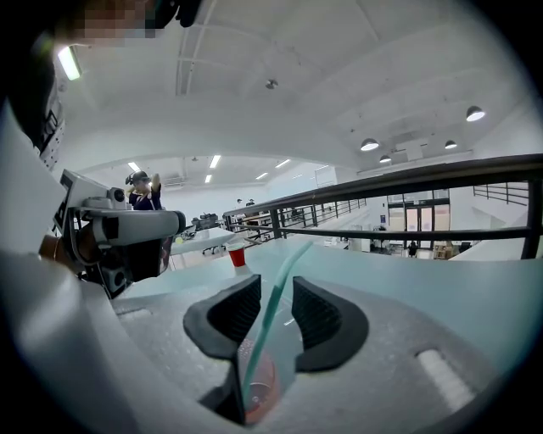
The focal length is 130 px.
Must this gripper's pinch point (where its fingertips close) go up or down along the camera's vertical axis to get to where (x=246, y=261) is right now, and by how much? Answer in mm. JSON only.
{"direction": "down", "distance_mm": 159}

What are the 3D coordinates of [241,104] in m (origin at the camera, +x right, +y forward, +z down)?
(-0.741, 2.366, -2.528)

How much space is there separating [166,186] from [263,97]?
6297 millimetres

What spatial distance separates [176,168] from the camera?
501.6cm

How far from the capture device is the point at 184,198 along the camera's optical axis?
6.105 metres

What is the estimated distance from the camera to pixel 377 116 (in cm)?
309.5

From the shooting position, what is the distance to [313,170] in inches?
231.83

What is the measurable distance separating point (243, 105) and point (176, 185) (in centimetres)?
571.7

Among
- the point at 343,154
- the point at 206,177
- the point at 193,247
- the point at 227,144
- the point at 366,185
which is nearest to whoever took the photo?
the point at 366,185

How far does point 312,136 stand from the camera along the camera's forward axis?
3705mm

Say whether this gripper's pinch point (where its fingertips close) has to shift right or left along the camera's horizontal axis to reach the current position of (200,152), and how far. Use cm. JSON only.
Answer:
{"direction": "left", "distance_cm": 141.7}

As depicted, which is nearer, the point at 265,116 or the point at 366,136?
the point at 265,116

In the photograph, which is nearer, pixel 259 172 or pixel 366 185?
pixel 366 185

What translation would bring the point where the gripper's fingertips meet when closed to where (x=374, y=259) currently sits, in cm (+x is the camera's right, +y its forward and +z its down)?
(34.5, 24.5, 9.9)

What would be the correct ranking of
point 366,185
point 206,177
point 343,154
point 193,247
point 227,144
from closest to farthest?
point 366,185 < point 193,247 < point 227,144 < point 343,154 < point 206,177

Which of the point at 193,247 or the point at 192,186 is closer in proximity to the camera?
the point at 193,247

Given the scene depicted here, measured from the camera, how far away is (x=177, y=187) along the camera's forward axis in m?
5.854

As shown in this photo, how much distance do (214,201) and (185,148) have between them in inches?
194.01

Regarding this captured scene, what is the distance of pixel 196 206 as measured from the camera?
6.444 m

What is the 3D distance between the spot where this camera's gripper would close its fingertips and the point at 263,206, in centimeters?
102.6

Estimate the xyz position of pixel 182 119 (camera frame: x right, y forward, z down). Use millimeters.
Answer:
(-1738, 1811, -1813)

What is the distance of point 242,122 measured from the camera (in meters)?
2.464

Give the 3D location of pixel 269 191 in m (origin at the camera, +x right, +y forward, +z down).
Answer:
(-0.232, 6.892, -1.225)

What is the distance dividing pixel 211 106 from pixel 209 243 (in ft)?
9.002

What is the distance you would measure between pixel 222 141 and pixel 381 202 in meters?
8.265

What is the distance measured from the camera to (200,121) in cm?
200.3

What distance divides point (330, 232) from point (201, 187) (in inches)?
289.92
